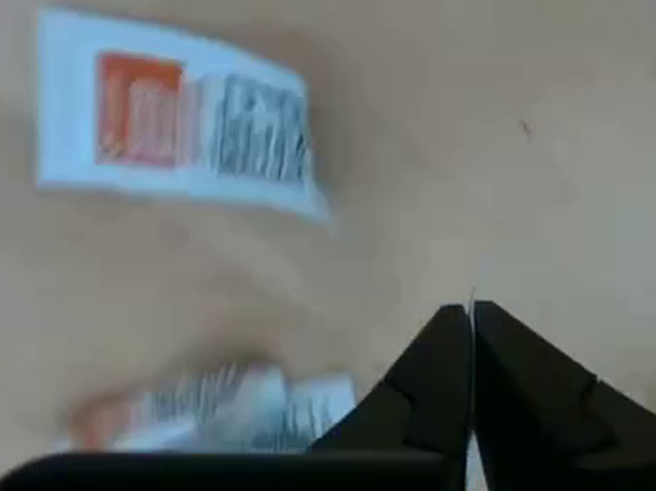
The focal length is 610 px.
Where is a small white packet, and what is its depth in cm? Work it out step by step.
Location: (171, 112)
Edge pixels: (39, 96), (308, 128)
Apparent size = √((308 - 39)² + (128 - 96)²) = 271 px
True size ≈ 5.0 cm
Distance = focal length · true size / apparent size = 610 · 5.0 / 271 = 11.3 cm
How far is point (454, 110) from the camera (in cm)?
12.7
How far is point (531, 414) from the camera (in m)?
0.07
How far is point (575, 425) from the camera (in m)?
0.06
